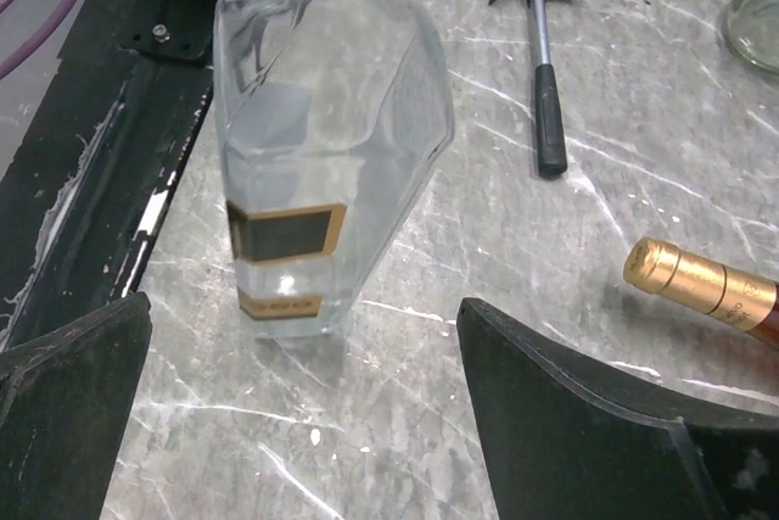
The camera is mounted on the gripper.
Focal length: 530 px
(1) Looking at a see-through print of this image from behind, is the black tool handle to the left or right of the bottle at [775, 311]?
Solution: right
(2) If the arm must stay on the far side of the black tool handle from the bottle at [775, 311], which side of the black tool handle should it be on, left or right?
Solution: left
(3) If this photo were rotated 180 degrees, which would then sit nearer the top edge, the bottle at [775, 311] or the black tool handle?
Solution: the bottle
